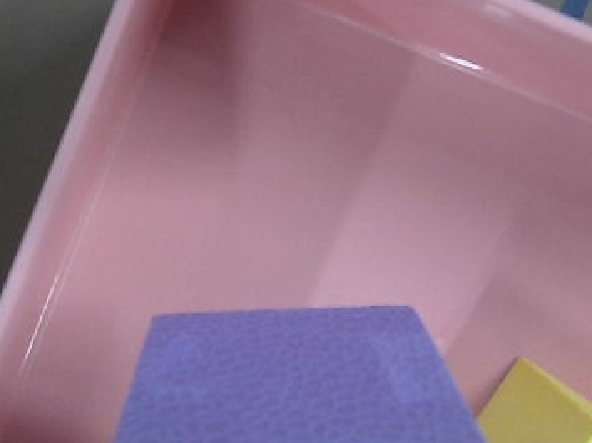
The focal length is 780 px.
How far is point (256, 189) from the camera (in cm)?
30.8
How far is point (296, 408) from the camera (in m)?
0.12
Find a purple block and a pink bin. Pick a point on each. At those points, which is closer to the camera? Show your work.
Purple block: pixel (283, 407), depth ≈ 11.6 cm
Pink bin: pixel (321, 117), depth ≈ 30.8 cm
Depths: 11.6 < 30.8
Closer to the camera: purple block
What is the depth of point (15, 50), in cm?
29.8
